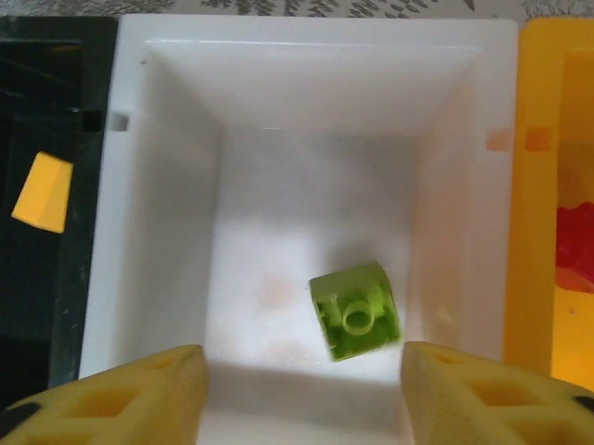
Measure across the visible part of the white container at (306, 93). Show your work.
Real span ≈ 11.9 cm
Opposite edges: (97, 221), (507, 239)
Apparent span = √((507 - 97)² + (239 - 221)²) = 410 px
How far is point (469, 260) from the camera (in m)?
0.097
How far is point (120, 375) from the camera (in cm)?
7.3
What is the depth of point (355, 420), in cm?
17.1
